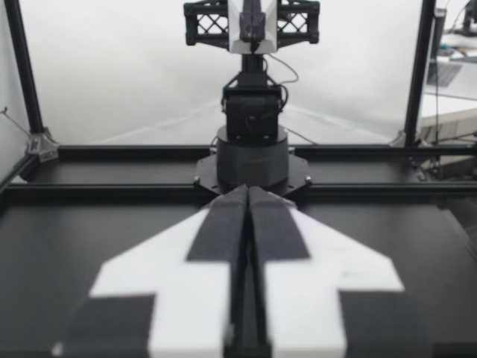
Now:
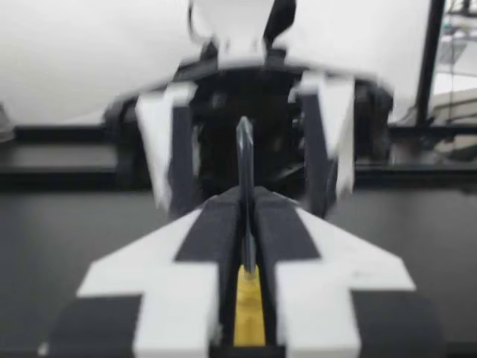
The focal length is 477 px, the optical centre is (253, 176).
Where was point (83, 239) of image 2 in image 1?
[124, 245]
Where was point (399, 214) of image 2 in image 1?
[384, 226]
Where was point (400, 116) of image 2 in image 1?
[392, 139]
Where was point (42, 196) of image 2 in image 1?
[87, 209]
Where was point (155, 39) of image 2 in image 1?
[177, 70]
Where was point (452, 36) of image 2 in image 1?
[449, 57]
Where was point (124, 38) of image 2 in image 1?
[150, 69]
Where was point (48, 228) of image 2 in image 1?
[94, 236]
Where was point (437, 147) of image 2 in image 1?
[423, 166]
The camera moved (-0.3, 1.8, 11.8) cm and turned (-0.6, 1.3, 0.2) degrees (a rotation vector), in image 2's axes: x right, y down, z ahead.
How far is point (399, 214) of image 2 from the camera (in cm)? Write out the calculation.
Same point in image 1: (384, 226)
Lens distortion: small
With the camera's turn undone = (384, 226) rotated by (0.6, -1.3, -0.2) degrees = (372, 220)
Disparity in x = 372 - 399 = -27 px
Pixels from centre = 372 - 253 = 119 px
Depth = (focal length * move right - pixels from centre * move ahead) / disparity = (477 * (-0.3) - 119 * 11.8) / (-27) = (-143.1 - 1404.2) / (-27) = -1547.3 / (-27) = 57.3 cm
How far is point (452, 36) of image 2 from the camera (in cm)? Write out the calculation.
Same point in image 1: (449, 57)
Lens distortion: small
With the camera's turn undone = (449, 57) rotated by (0.6, -1.3, -0.2) degrees = (437, 52)
Disparity in y = 52 - 36 = 16 px
Pixels from centre = 52 - 176 = -124 px
Depth = (focal length * move down - pixels from centre * move ahead) / disparity = (477 * 1.8 - (-124) * 11.8) / 16 = (858.6 - (-1463.2)) / 16 = 2321.8 / 16 = 145.1 cm
